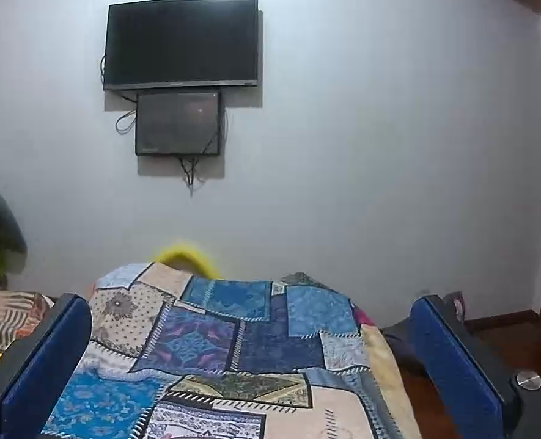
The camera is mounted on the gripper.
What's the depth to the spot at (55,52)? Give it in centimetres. 160.3 cm.
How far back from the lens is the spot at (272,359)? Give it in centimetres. 84.2 cm.
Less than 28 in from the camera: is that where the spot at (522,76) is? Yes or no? No.
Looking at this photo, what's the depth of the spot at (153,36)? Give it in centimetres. 154.0 cm.
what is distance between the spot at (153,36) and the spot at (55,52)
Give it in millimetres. 592 mm.
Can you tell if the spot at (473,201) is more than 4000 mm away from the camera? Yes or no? No.
